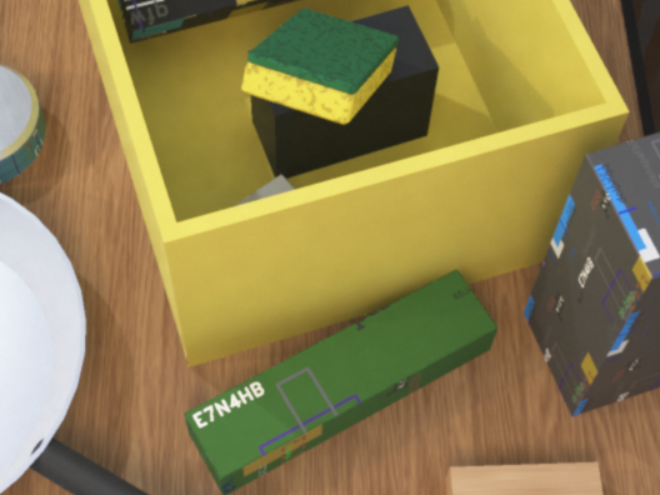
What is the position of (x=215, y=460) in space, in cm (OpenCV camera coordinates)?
(-6.6, 12.3, 72.2)

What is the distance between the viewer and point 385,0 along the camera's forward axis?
920 mm

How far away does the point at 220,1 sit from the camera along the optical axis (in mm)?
838

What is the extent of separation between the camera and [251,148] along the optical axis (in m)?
0.859

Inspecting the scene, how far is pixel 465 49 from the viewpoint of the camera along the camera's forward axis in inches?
34.91

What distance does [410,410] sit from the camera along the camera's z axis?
77.8 cm

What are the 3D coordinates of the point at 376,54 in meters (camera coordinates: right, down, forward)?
(0.028, -0.115, 0.743)

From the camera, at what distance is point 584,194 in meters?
0.653

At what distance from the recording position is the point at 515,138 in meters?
0.670

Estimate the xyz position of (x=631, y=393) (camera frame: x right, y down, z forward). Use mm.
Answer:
(185, 89, 777)

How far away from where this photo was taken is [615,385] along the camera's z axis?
0.749 metres

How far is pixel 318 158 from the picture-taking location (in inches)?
33.04

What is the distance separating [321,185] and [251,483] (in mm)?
205

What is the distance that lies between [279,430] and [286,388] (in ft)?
0.087
